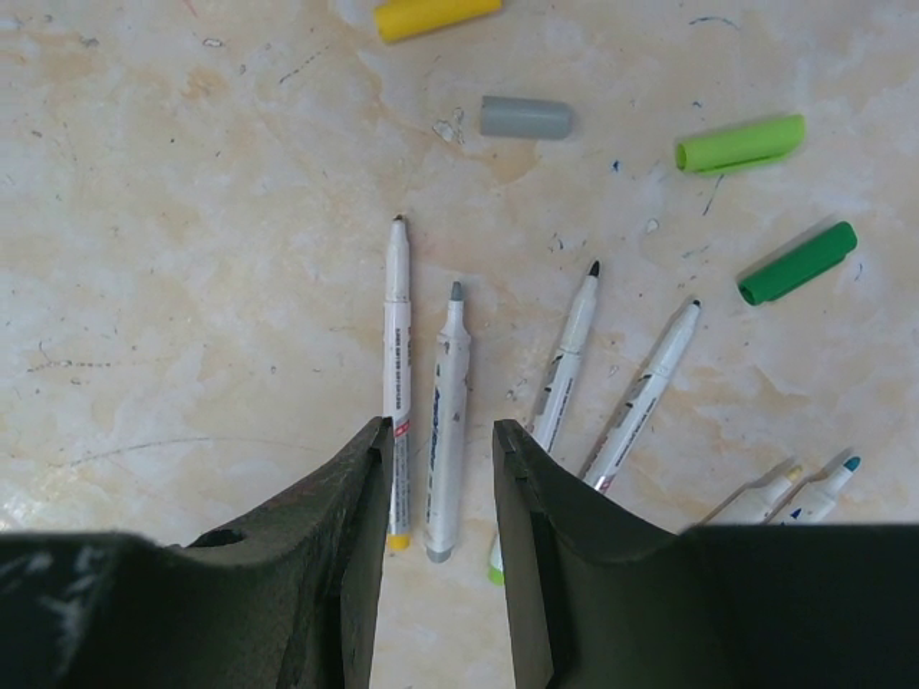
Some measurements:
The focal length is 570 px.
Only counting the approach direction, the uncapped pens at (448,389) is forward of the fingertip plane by 4.3 cm.
